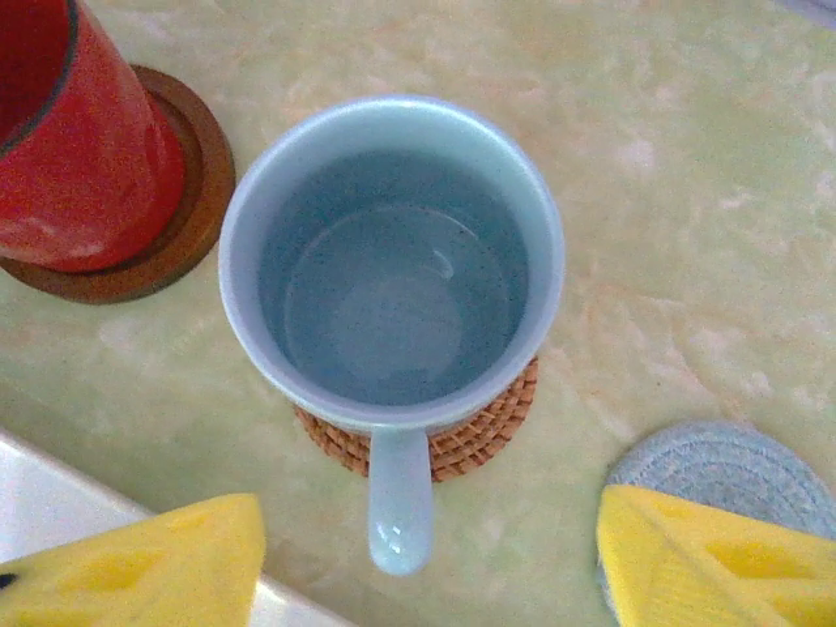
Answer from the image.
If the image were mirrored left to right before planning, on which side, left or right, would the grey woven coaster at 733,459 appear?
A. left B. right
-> A
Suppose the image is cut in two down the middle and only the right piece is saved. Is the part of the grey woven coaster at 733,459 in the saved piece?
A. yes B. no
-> A
